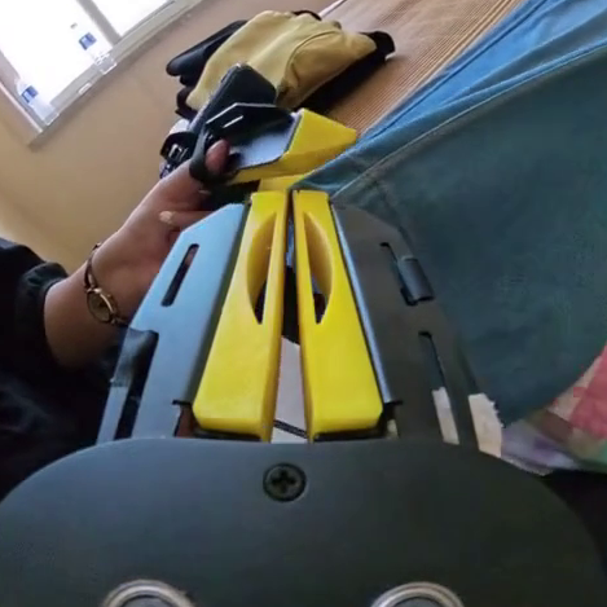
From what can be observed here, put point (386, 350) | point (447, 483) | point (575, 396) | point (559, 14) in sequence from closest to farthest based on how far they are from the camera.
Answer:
1. point (447, 483)
2. point (386, 350)
3. point (575, 396)
4. point (559, 14)

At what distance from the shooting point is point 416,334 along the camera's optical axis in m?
0.078

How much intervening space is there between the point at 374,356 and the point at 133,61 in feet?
5.463

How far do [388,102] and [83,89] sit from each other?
1.363 metres

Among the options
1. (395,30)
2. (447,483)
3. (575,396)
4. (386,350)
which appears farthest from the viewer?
(395,30)

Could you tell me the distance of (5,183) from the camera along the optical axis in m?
1.183

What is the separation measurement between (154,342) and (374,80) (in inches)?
26.05

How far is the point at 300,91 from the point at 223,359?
0.588 metres

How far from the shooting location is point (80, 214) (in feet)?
4.640

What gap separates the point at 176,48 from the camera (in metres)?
1.240

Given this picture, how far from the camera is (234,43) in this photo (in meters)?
0.602

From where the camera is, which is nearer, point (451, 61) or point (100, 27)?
point (451, 61)

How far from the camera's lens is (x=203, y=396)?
2.66 inches

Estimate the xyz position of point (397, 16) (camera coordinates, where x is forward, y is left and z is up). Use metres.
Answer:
(0.705, -0.256, 0.703)

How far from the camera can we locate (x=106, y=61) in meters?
1.148

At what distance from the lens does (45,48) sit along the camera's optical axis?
1.063 metres

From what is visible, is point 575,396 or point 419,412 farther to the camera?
point 575,396

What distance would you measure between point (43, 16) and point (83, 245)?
1.084 m

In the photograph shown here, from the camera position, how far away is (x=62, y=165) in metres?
1.269

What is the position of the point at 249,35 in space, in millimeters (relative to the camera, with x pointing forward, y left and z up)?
(604, 111, 543)

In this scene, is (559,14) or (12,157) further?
(12,157)

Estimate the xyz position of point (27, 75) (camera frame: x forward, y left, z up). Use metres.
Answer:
(1.083, 1.222, 0.907)

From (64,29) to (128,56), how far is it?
37.2 cm
